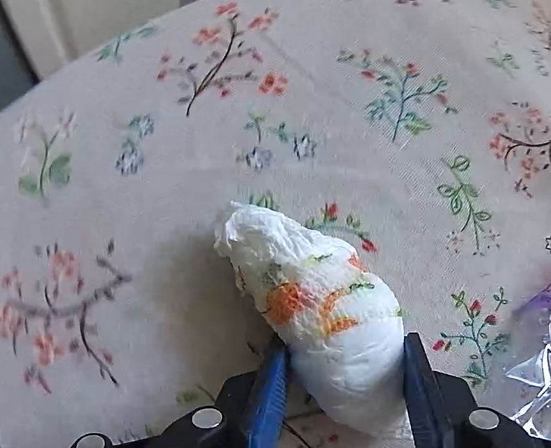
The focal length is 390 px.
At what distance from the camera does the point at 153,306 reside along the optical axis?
0.125m

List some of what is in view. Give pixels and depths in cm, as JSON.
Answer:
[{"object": "floral tablecloth", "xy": [92, 190], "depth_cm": 13.1}, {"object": "crumpled tissue wad", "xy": [328, 316], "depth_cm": 10.1}]

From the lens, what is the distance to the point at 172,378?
0.395 feet

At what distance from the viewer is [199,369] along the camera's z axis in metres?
0.122

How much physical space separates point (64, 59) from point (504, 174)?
212mm

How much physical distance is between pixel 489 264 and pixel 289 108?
0.344ft

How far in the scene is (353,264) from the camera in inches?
4.39

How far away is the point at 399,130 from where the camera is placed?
155 millimetres

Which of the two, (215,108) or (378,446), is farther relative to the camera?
(215,108)

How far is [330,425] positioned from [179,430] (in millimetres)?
69

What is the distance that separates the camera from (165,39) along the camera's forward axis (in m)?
0.151

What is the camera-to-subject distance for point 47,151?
0.433ft

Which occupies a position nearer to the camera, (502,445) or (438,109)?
(502,445)

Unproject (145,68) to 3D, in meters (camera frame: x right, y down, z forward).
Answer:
(-0.055, -0.063, 0.146)

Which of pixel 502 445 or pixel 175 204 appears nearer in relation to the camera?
pixel 502 445

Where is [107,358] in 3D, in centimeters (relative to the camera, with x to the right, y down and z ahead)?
(-5.8, 4.3, 11.8)

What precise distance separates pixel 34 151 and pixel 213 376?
10.8 cm

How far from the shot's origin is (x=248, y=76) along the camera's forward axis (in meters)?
0.151
